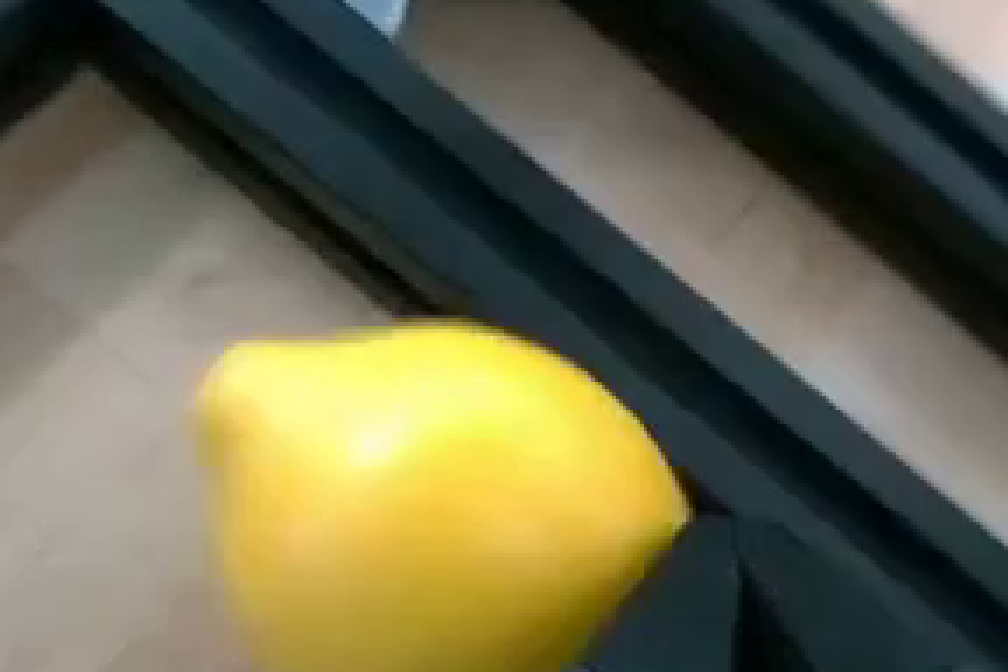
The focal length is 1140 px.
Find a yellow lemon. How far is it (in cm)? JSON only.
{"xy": [449, 502], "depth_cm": 10.0}
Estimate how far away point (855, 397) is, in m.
0.16
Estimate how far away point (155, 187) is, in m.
0.14
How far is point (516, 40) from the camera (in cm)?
16.7
